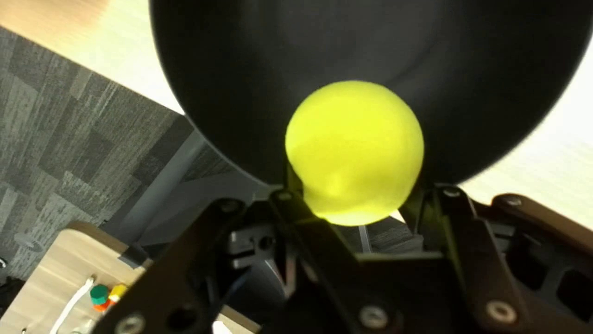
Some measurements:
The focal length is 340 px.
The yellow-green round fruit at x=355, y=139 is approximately 2.2 inches in width.
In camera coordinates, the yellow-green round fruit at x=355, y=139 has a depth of 5.5 inches.
